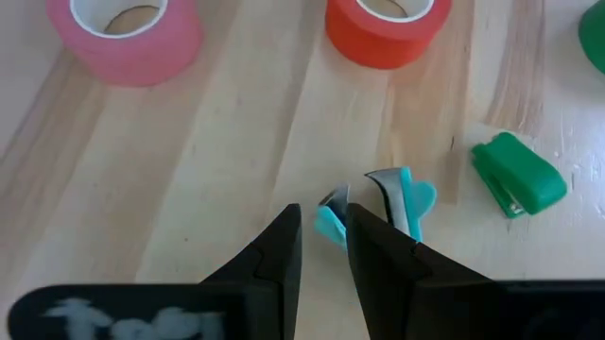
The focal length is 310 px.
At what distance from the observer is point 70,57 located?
147mm

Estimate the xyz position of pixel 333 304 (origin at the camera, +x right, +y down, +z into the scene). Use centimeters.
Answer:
(1.3, 5.6, 12.6)

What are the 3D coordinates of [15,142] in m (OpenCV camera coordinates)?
(-0.126, -0.012, 0.134)

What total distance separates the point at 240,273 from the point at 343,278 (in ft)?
0.260

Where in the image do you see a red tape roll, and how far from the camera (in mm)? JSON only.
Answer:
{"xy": [388, 27], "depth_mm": 140}

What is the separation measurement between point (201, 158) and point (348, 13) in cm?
9.5

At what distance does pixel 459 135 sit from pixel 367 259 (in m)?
0.101

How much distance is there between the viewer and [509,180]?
0.444ft

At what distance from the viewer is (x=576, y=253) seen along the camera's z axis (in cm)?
14.1

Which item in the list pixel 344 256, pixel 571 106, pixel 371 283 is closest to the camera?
pixel 371 283

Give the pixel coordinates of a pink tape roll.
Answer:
(127, 34)

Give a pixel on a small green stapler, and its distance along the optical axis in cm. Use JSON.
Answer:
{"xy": [519, 174], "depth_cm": 13.3}

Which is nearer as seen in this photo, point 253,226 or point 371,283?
point 371,283

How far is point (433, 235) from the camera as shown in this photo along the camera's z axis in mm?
138

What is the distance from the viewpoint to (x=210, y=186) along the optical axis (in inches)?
5.34

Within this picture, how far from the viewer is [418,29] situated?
0.141 meters

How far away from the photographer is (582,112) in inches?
6.41

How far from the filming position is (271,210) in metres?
0.135

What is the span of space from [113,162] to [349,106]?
11.1 cm

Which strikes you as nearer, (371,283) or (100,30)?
(371,283)
